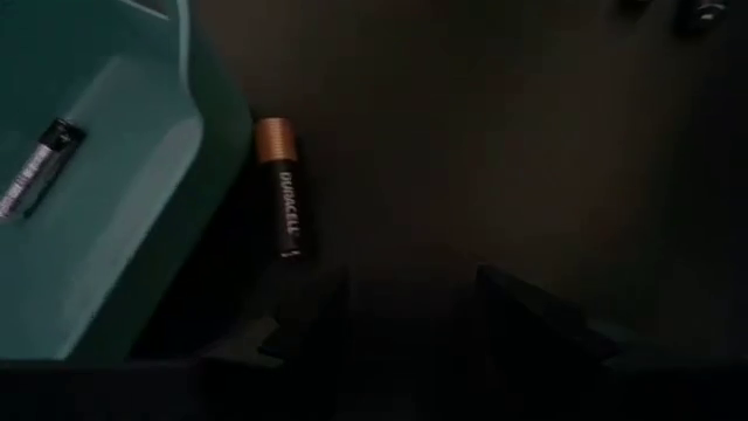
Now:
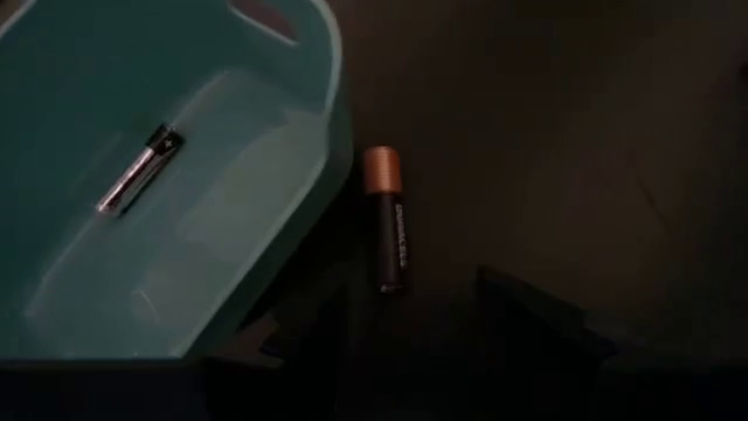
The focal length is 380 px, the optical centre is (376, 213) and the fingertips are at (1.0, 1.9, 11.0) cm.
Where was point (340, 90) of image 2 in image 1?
[195, 47]
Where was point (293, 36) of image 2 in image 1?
[163, 11]
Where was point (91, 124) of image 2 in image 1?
out of view
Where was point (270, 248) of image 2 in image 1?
[155, 222]
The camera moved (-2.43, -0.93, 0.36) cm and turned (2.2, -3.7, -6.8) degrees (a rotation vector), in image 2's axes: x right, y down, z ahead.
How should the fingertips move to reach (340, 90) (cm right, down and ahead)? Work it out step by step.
Same point in image 1: (195, 47)
Lens distortion: small
Corrected for the turn = (195, 47) rotated by (-2.2, 3.7, 6.8) degrees = (246, 50)
Parallax in x = 246 − 340 = -94 px
Pixels from centre = 246 − 376 = -130 px
Depth = (focal length × move right − pixels from centre × move ahead) / parallax = (380 × (-2.43) − (-130) × 0.36) / (-94) = (-923.4 − (-46.8)) / (-94) = -876.6 / (-94) = 9.3 cm
Right of the camera = (x − centre x) × depth / focal length = (340 − 376) × 9.3 / 380 = -0.9 cm
Down from the camera = (y − centre y) × depth / focal length = (90 − 213) × 9.3 / 380 = -3.0 cm
From the fingertips = (right, down, depth) − fingertips = (-0.9, -3.0, 9.3) − (1.0, 1.9, 11.0) = (-1.9, -4.9, -1.7) cm
Between the fingers? no
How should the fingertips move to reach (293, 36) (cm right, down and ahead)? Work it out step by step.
Same point in image 1: (163, 11)
Lens distortion: small
Corrected for the turn = (163, 11) rotated by (-2.2, 3.7, 6.8) degrees = (221, 14)
Parallax in x = 221 − 293 = -72 px
Pixels from centre = 221 − 376 = -155 px
Depth = (focal length × move right − pixels from centre × move ahead) / parallax = (380 × (-2.43) − (-155) × 0.36) / (-72) = (-923.4 − (-55.8)) / (-72) = -867.6 / (-72) = 12.1 cm
Right of the camera = (x − centre x) × depth / focal length = (293 − 376) × 12.1 / 380 = -2.6 cm
Down from the camera = (y − centre y) × depth / focal length = (36 − 213) × 12.1 / 380 = -5.6 cm
From the fingertips = (right, down, depth) − fingertips = (-2.6, -5.6, 12.1) − (1.0, 1.9, 11.0) = (-3.6, -7.5, 1.1) cm
Between the fingers? no
